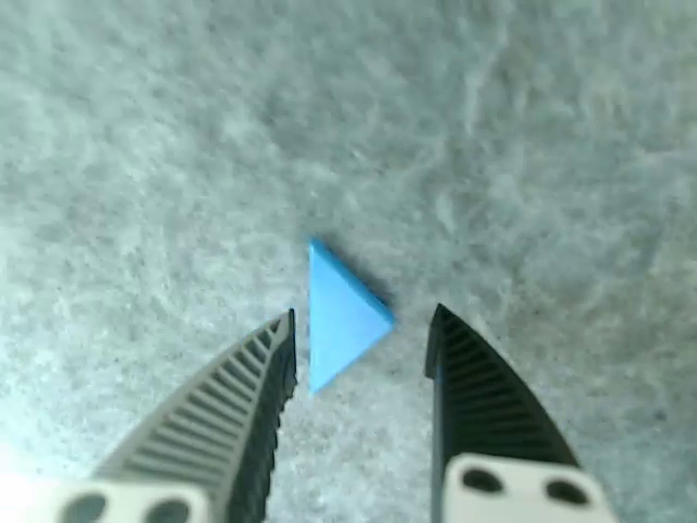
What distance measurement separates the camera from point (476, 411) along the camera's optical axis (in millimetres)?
90

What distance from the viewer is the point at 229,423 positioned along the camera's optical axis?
0.290ft

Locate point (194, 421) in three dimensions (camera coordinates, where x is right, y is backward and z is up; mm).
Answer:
(-25, -89, -29)

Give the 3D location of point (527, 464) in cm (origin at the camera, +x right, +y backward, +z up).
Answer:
(2.9, -7.6, -3.2)

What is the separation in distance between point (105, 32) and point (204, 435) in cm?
10.1

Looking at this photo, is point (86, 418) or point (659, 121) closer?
point (659, 121)

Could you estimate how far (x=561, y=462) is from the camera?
78 millimetres

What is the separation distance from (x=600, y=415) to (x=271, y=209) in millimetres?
117

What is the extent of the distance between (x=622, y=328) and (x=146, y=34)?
0.149 metres

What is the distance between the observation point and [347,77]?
0.122m

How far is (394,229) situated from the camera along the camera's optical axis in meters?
0.133

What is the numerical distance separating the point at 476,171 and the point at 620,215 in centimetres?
3.9

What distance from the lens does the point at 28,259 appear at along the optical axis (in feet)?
0.479

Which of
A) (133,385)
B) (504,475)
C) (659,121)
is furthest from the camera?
(133,385)

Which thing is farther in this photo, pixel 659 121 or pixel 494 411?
pixel 659 121

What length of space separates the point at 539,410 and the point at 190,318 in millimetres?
99

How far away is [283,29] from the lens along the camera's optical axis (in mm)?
120

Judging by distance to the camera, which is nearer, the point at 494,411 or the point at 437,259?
the point at 494,411

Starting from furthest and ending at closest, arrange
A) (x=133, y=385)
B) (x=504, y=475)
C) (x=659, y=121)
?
1. (x=133, y=385)
2. (x=659, y=121)
3. (x=504, y=475)

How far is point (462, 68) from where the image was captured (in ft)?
0.391

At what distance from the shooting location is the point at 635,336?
141mm

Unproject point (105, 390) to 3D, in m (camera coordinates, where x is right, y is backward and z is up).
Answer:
(-0.074, -0.158, -0.043)

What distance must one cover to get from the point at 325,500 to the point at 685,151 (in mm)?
148
